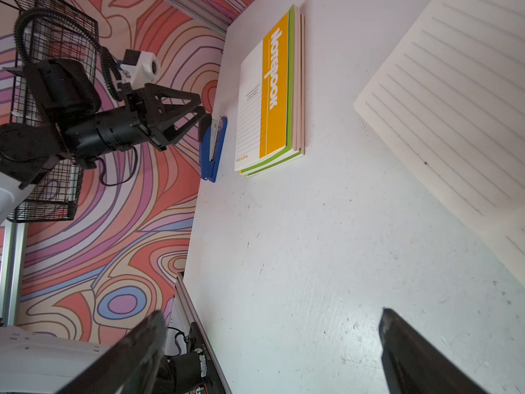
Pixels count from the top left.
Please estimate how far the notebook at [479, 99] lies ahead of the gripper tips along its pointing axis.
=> approximately 11.2 centimetres
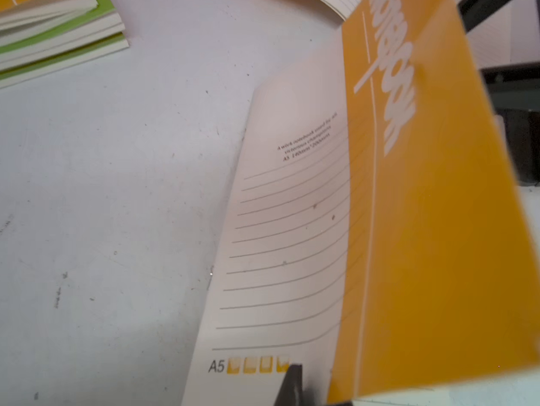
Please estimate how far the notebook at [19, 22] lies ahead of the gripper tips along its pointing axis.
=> approximately 15.4 centimetres
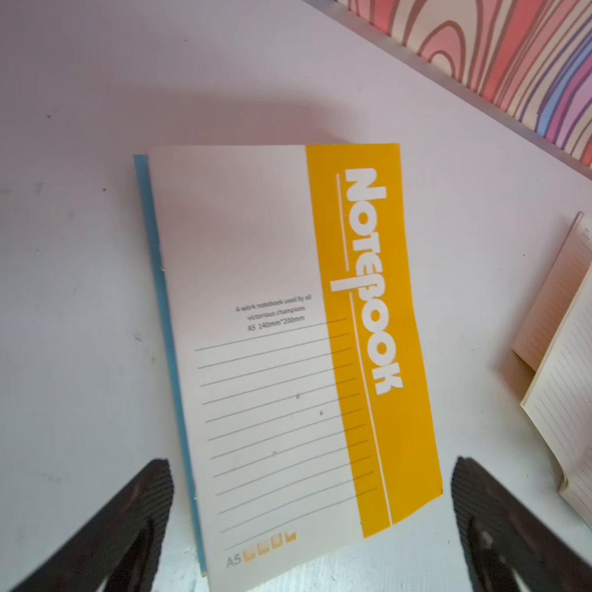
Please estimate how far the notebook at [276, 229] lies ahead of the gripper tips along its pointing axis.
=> approximately 12.3 centimetres
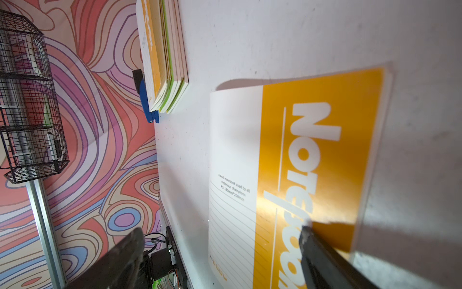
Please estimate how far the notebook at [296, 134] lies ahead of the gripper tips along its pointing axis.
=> approximately 2.8 centimetres
